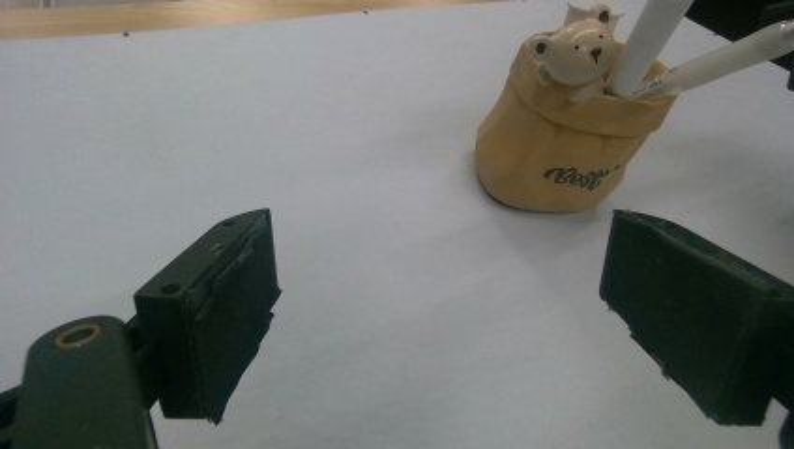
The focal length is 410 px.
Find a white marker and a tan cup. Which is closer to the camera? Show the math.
White marker: at (646, 42), depth ~ 14.8 cm
Tan cup: at (558, 144), depth ~ 19.7 cm
Depths: 14.8 < 19.7
Closer to the camera: white marker
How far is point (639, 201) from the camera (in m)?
0.256
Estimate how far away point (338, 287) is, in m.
0.186
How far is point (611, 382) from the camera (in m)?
0.173
